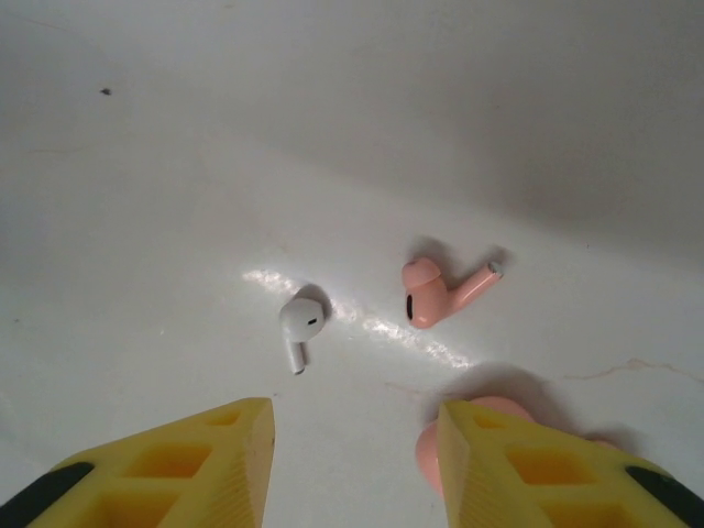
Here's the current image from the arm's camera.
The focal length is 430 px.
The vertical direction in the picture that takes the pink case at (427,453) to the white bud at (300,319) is up.
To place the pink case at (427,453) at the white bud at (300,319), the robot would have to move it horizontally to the left in the image.
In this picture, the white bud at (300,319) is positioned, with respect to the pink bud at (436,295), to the left.
